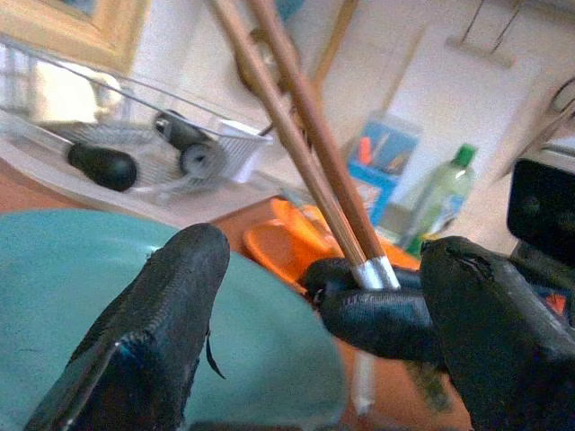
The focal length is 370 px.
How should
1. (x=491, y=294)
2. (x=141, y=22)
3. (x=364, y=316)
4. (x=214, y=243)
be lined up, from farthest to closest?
(x=141, y=22), (x=364, y=316), (x=214, y=243), (x=491, y=294)

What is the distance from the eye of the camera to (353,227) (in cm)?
13.2

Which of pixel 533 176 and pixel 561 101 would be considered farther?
pixel 561 101

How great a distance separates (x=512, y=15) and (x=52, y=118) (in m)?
0.774

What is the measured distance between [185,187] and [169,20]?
0.402m

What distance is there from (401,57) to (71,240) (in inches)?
26.91

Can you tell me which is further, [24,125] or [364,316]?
[24,125]

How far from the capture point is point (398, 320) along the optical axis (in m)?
0.130

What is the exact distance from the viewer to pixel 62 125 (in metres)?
0.440

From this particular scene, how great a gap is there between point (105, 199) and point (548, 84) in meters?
0.774

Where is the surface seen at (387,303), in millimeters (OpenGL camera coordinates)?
(35, -30, -130)

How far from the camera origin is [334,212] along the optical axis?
0.129 meters

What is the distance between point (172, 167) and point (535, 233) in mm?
459

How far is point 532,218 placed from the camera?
0.147 m

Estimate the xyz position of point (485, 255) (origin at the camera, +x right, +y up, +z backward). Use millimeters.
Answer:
(43, -8, -79)

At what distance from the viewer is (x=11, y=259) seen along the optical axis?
204mm

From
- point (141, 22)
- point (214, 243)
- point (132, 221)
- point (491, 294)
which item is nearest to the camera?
point (491, 294)

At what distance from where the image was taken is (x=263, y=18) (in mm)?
102

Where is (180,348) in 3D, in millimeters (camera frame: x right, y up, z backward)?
(-20, -24, -67)

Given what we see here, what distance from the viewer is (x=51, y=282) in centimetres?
21.8

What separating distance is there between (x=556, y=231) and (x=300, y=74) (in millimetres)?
114

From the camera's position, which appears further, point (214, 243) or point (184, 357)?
point (214, 243)

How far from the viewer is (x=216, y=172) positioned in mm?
582
